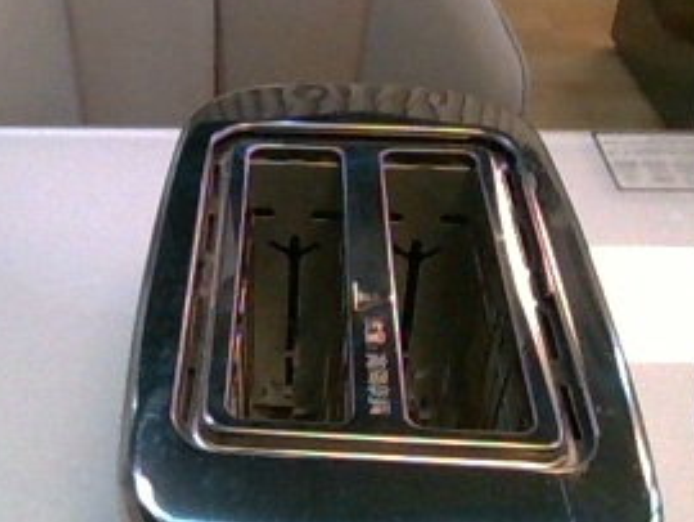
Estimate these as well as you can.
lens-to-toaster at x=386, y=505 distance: 0.285 meters.
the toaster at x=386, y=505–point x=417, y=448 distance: 0.022 meters.
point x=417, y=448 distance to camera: 0.301 meters.
